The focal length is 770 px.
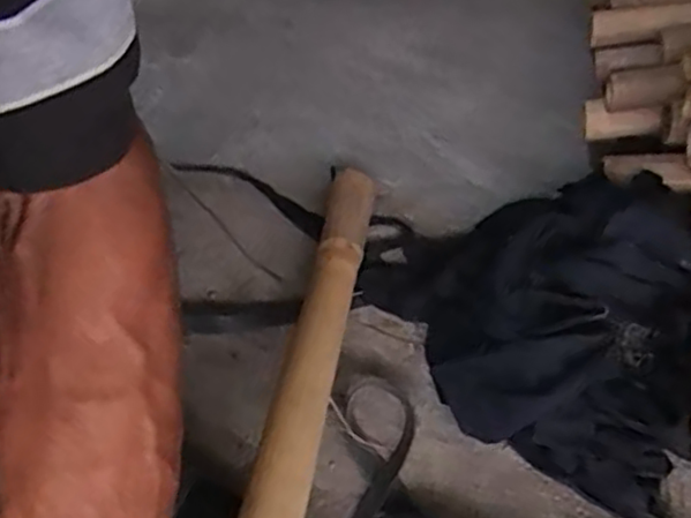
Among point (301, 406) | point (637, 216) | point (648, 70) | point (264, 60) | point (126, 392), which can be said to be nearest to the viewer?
point (126, 392)

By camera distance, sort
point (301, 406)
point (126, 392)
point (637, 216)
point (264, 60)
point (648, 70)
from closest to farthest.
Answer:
point (126, 392) → point (301, 406) → point (637, 216) → point (648, 70) → point (264, 60)

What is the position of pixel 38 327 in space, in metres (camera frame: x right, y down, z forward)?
(-0.107, 0.024, 0.271)

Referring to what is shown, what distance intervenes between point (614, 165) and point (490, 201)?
10.5 centimetres

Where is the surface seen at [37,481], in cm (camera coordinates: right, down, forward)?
(-10.3, 7.5, 26.0)

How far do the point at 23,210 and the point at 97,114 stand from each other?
0.044 meters

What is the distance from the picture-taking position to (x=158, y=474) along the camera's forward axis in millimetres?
281

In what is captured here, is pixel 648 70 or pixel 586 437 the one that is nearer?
pixel 586 437

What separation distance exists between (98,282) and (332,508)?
10.76 inches

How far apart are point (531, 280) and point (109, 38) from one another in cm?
34.9

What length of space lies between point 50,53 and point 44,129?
58mm

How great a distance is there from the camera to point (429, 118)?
2.464 feet

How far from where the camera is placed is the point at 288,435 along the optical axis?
434 mm

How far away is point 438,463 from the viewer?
0.503 meters

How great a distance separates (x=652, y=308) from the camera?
1.689ft

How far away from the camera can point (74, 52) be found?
240 mm

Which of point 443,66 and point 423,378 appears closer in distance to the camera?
point 423,378

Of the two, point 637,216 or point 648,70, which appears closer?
point 637,216

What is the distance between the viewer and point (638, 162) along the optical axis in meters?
0.591

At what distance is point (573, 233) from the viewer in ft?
1.696

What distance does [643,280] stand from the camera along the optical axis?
0.494 metres

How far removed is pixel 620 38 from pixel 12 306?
1.780 ft

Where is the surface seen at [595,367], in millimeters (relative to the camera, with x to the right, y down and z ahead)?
(162, 70, 493)
